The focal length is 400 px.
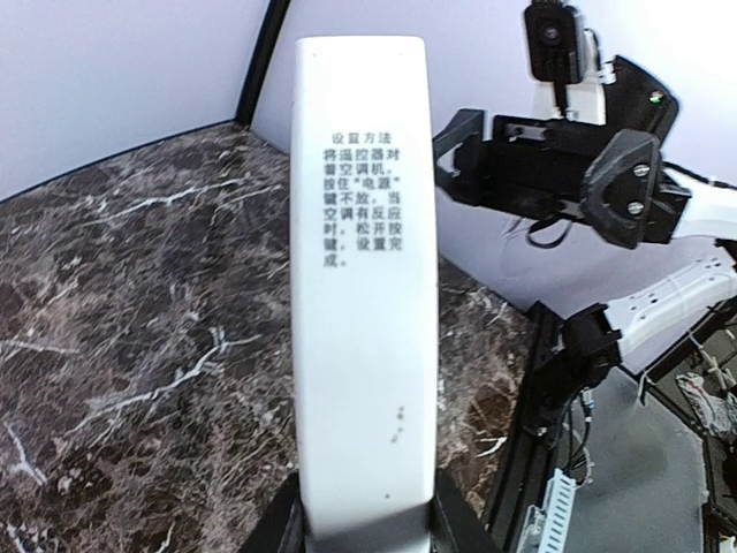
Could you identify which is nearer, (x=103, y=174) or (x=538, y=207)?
(x=538, y=207)

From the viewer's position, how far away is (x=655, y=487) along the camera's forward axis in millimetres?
461

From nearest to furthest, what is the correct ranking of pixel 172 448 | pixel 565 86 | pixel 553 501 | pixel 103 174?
pixel 565 86 < pixel 172 448 < pixel 553 501 < pixel 103 174

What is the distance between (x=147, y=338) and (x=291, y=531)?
0.356 m

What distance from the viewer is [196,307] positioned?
41.2 cm

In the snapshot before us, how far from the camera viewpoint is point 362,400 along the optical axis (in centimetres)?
7.5

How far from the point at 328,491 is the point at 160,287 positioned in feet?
1.316

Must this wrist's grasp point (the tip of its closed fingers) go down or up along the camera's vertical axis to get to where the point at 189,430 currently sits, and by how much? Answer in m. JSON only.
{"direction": "down", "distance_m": 0.083}

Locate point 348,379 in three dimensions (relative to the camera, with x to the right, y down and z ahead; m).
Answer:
(-0.002, 0.020, 0.075)

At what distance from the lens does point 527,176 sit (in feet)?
0.783

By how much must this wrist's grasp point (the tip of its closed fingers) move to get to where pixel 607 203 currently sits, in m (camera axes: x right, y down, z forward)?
(0.134, -0.095, 0.092)

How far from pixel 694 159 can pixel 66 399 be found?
2.873 ft

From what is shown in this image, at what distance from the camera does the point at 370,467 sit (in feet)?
0.249

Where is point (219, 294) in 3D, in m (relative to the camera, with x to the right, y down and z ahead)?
(-0.160, 0.019, 0.437)

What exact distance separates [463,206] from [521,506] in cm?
50.5

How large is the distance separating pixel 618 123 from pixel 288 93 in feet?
2.220

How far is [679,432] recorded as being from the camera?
589 millimetres

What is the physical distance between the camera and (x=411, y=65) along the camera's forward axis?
74 mm

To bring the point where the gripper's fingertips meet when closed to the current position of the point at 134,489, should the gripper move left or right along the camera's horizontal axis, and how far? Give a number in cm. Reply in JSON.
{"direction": "left", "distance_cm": 18.7}

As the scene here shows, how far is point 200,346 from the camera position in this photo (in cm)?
38.2

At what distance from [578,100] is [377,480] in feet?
0.831

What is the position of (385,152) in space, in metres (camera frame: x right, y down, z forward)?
(0.005, -0.024, 0.074)

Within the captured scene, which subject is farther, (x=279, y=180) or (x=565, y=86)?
(x=279, y=180)

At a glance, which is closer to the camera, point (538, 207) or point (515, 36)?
point (538, 207)

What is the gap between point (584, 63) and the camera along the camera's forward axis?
187 millimetres

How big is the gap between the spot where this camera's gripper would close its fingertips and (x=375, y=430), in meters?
0.029

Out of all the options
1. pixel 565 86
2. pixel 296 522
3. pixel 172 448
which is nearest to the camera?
pixel 296 522
